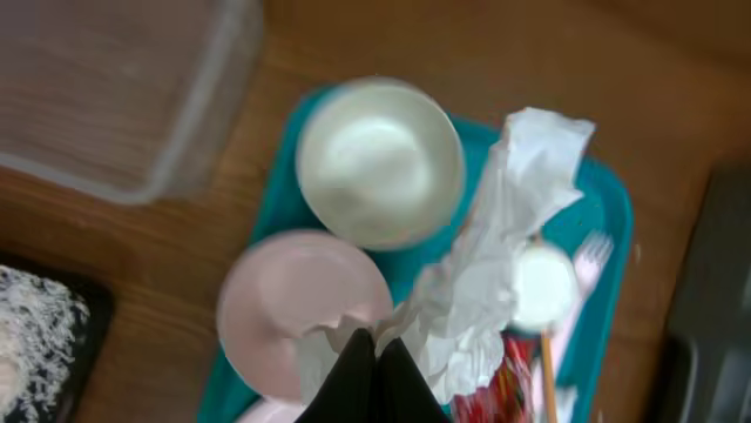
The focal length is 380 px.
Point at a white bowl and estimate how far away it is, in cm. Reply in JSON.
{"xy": [379, 148], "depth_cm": 31.2}
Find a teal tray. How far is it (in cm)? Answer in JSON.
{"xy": [601, 212], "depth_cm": 33.6}
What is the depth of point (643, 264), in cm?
34.4
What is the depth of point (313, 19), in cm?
32.4
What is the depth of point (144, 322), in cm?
30.0
